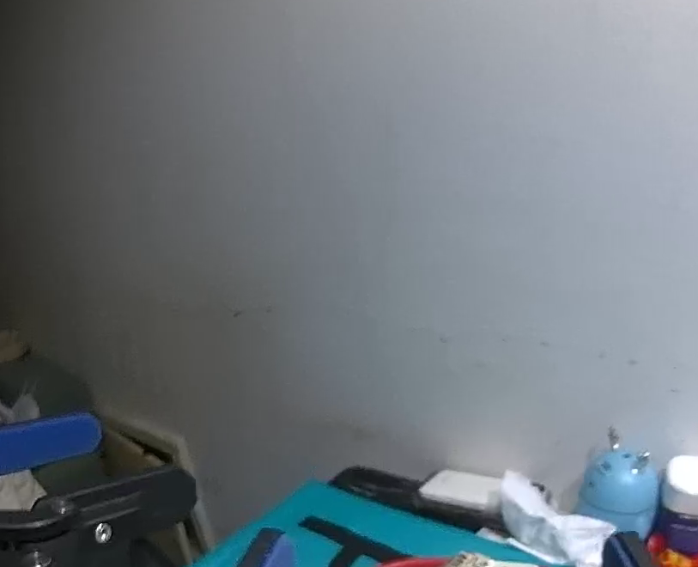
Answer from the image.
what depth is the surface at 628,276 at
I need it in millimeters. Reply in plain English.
I'd estimate 451 mm.
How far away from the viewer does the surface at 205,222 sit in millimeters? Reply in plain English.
The surface at 205,222 sits about 802 mm away.
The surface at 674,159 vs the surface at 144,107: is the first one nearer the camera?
yes
